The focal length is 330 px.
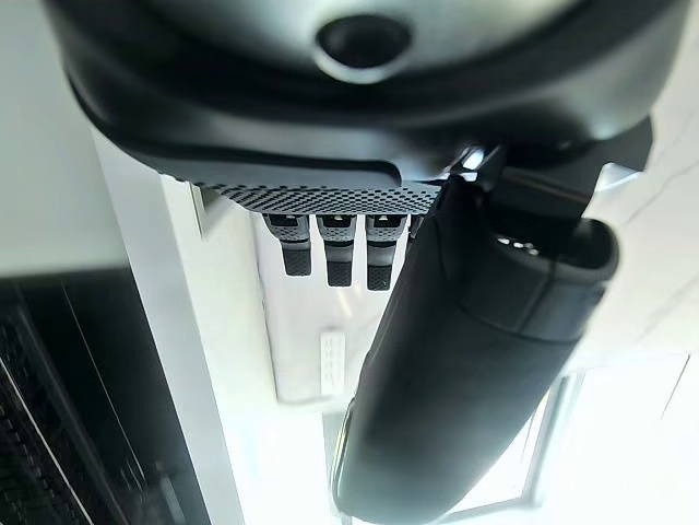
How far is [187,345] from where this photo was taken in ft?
1.080

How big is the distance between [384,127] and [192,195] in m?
0.343

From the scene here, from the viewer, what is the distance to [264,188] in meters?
0.078

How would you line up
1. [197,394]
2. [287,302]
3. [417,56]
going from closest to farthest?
[417,56] → [197,394] → [287,302]

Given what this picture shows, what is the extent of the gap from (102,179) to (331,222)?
247 mm

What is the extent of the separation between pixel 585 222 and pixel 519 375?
0.030 metres

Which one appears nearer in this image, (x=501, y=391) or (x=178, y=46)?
(x=178, y=46)

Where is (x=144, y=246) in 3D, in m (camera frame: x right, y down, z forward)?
(-0.187, -0.025, 0.281)

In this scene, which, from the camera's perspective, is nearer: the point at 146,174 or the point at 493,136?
the point at 493,136

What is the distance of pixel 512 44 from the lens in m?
0.042

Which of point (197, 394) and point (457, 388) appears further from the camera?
point (197, 394)

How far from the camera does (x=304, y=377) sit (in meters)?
1.058

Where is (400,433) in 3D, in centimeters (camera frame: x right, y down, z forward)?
(0.9, 3.8, 8.1)

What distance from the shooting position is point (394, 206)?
0.087 metres

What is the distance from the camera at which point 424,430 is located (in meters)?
0.078

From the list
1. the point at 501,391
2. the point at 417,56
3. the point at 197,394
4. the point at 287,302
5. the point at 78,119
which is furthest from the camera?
the point at 287,302

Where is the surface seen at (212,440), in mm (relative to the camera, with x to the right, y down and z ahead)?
(-177, 189, 385)

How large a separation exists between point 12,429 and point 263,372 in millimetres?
428

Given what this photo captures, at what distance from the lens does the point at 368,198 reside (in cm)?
8.3

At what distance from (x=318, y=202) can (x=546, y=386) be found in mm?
69

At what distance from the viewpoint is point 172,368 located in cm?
33.4

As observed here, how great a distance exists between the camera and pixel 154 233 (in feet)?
0.916
